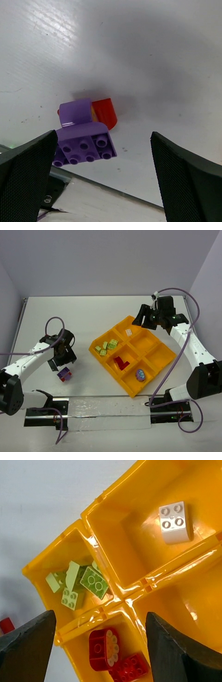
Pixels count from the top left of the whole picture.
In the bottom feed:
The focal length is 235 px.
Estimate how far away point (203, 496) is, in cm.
28.3
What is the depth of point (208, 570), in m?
0.290
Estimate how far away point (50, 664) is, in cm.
48.0
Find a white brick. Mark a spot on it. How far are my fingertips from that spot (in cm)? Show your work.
Where the fingertips would meet: at (99, 616), depth ≈ 14.9 cm
White brick: at (175, 521), depth ≈ 28.5 cm
Forward = object depth − fingertip depth = 28.5 − 14.9 = 13.6 cm
Right of the fingertips ≈ 8.7 cm
Down from the fingertips ≈ -9.8 cm
Straight-line distance = √(forward² + right² + down²) = √(13.6² + 8.7² + (-9.8)²) = 18.9 cm
